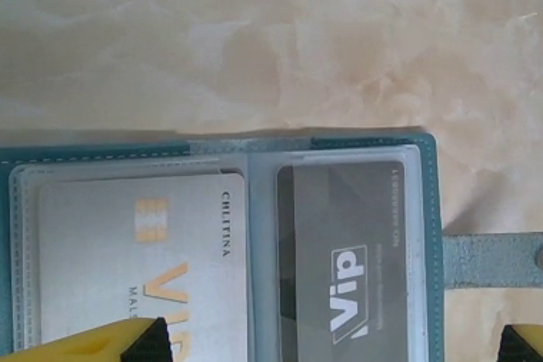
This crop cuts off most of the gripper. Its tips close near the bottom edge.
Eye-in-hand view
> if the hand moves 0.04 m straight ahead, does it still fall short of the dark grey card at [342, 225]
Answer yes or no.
Yes.
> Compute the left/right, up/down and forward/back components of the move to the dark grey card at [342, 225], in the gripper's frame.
Right by 0.002 m; down by 0.032 m; forward by 0.083 m.
